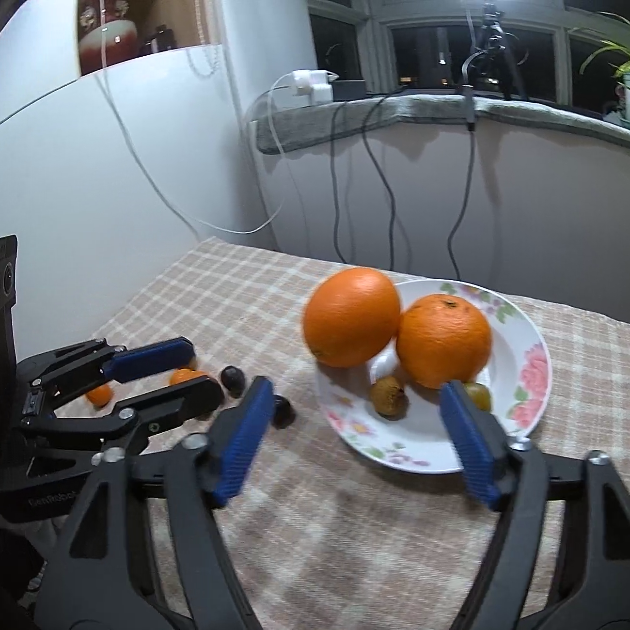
**Question:** width of the big orange? Answer in metres. Just the number.
**Answer:** 0.072

**Question:** Need depth of the big orange from the camera. Answer in metres. Just the number.
**Answer:** 0.186

**Question:** Using depth, how far is the dark plum at (283, 411) from the white flowered plate at (531, 369)? Answer in metres. Just the number.
**Answer:** 0.190

